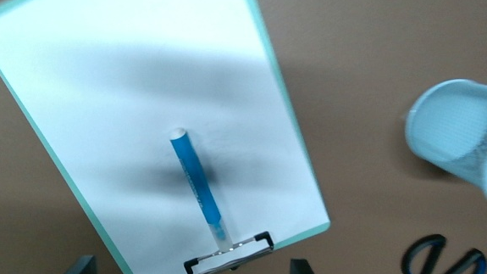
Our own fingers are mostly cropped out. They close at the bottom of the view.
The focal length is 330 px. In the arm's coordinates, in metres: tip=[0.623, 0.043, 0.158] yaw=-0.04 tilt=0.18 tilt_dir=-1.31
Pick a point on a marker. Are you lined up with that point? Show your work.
Marker: pixel (192, 167)
Where the gripper would land: (196, 168)
Offset right in the picture ≈ -0.003 m
Offset up in the picture ≈ 0.001 m
Picture right, in the arm's axes = (cos(yaw), sin(yaw)) = (cos(-0.04), sin(-0.04)) = (0.999, -0.040)
Picture up, in the arm's axes = (-sin(yaw), cos(yaw)) = (0.040, 0.999)
Move = offset right × picture right + offset up × picture up = -0.003 × (0.999, -0.040) + 0.001 × (0.040, 0.999) = (-0.003, 0.001) m
Goal = tip + move = (0.623, 0.043) + (-0.003, 0.001) = (0.620, 0.044) m
Length of the move = √((-0.003)² + 0.001²) = 0.003 m
Lined up (within 0.02 m)? 0.003 < 0.02, so yes
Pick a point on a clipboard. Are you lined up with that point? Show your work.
Clipboard: pixel (143, 43)
Where the gripper would land: (196, 168)
Offset right in the picture ≈ -0.041 m
Offset up in the picture ≈ 0.109 m
Picture right, in the arm's axes = (cos(yaw), sin(yaw)) = (cos(-0.04), sin(-0.04)) = (0.999, -0.040)
Picture up, in the arm's axes = (-sin(yaw), cos(yaw)) = (0.040, 0.999)
Move = offset right × picture right + offset up × picture up = -0.041 × (0.999, -0.040) + 0.109 × (0.040, 0.999) = (-0.037, 0.111) m
Goal = tip + move = (0.623, 0.043) + (-0.037, 0.111) = (0.586, 0.154) m
Length of the move = √((-0.037)² + 0.111²) = 0.117 m
Lined up (within 0.02 m)? 0.117 ≥ 0.02, so no
